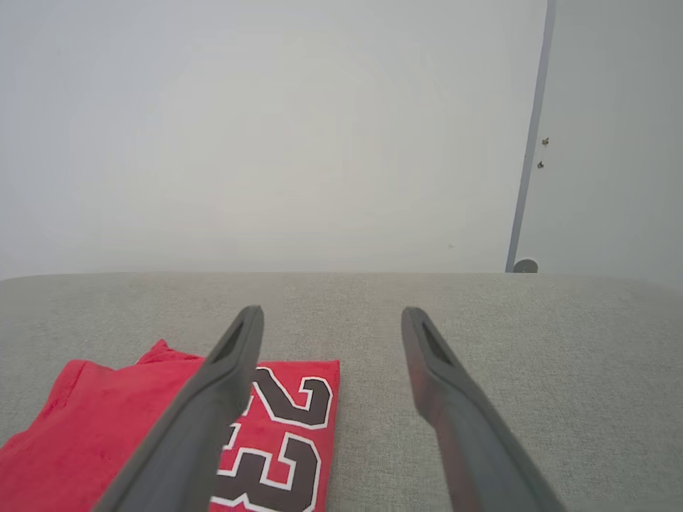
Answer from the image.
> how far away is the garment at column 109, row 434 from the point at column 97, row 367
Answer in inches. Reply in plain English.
The garment at column 109, row 434 lies at a distance from the point at column 97, row 367 of about 3.2 inches.
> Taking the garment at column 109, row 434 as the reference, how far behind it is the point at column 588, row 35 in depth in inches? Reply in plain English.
The camera's distance to the point at column 588, row 35 is greater than its distance to the garment at column 109, row 434 by 12.2 inches.
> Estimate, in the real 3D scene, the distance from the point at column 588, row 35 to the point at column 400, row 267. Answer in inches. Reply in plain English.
Between the point at column 588, row 35 and the point at column 400, row 267, the distance is 17.3 inches.
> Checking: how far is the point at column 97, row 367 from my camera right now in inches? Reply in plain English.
The distance between the camera and the point at column 97, row 367 comes out to 10.6 inches.
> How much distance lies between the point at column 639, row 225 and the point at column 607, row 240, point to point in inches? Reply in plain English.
Taking depth into account, the point at column 639, row 225 and the point at column 607, row 240 are 2.1 inches apart.
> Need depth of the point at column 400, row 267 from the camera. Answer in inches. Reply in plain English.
Looking through the camera, the point at column 400, row 267 is about 26.4 inches away.
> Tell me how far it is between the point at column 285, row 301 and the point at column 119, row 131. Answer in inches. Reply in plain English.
The straight-line distance between the point at column 285, row 301 and the point at column 119, row 131 is 19.9 inches.
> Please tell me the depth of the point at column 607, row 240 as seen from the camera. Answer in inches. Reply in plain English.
The image puts the point at column 607, row 240 at a depth of 25.6 inches.
